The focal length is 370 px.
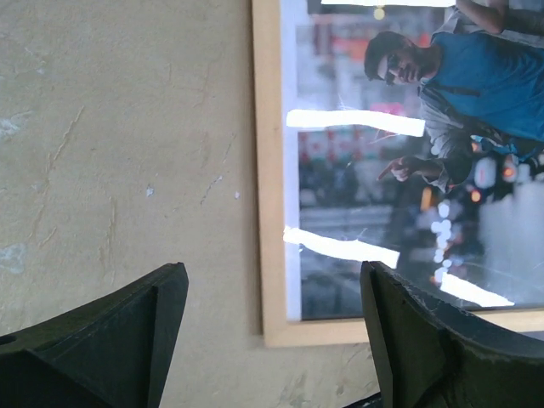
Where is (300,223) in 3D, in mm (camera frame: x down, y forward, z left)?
(17, 304, -24)

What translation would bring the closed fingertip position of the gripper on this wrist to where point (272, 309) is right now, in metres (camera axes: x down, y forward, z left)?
(0.066, 0.171, 0.000)

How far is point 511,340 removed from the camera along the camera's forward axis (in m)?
0.070

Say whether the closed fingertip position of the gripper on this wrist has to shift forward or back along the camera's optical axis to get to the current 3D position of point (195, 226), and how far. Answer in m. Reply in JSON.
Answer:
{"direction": "forward", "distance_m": 0.130}

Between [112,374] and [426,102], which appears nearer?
[112,374]

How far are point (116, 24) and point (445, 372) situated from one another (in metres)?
0.252

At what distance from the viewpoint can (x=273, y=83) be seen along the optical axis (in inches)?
11.21

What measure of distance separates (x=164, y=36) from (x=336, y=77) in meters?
0.129

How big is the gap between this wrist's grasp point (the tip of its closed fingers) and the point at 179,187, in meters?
0.142

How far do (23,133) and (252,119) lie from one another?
0.508 ft

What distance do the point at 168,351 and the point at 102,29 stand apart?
19.6cm

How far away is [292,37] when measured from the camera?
280mm

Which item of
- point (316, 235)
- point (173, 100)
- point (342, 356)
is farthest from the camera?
point (342, 356)

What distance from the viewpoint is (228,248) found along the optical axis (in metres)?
0.298

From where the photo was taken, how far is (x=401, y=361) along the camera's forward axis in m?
0.101

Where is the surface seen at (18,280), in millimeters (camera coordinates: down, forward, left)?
(43, 213, 144)

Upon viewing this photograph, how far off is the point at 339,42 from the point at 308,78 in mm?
37

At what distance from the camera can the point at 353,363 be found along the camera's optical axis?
422mm

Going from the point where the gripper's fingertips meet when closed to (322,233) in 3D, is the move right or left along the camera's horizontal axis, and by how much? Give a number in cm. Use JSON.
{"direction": "right", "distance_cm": 4.2}

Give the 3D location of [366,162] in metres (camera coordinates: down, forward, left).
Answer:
(-0.034, 0.298, -0.079)

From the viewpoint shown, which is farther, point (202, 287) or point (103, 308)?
point (202, 287)

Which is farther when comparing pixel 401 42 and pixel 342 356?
pixel 342 356

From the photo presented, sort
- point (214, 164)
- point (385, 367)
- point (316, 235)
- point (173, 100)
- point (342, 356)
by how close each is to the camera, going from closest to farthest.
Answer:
point (385, 367) → point (173, 100) → point (214, 164) → point (316, 235) → point (342, 356)

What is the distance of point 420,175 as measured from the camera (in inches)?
11.96

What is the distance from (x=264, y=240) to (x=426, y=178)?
0.483 feet

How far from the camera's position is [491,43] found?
0.286 metres

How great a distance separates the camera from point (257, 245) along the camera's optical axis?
31.6 centimetres
